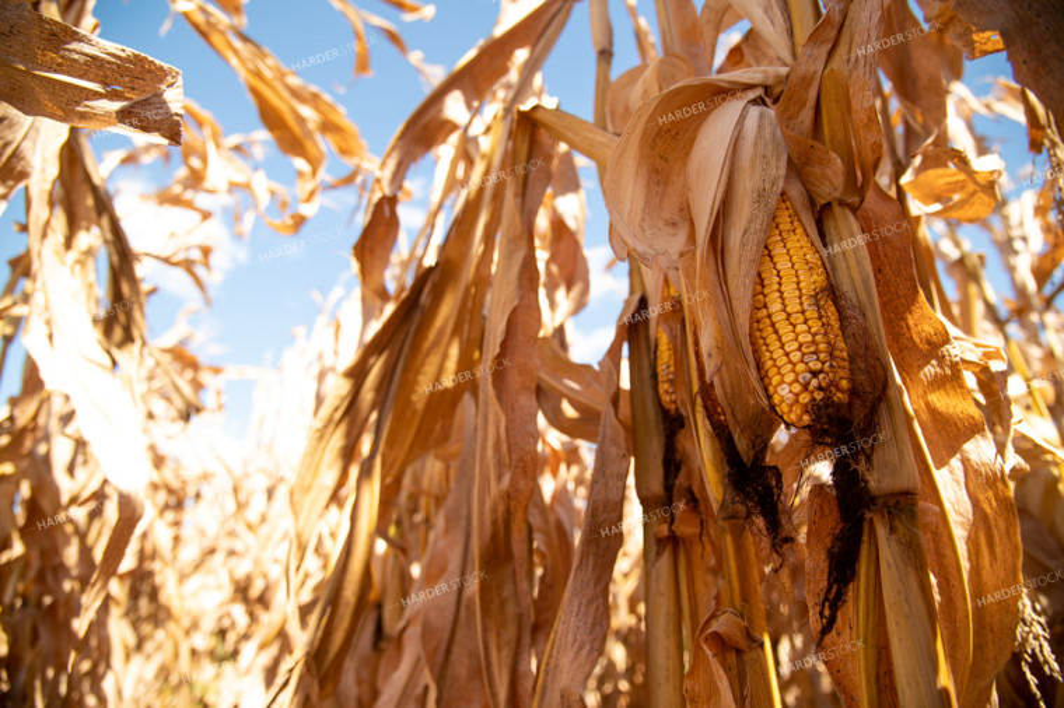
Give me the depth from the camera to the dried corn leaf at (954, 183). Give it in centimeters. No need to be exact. 62 cm
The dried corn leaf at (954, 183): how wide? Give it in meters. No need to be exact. 0.06 m
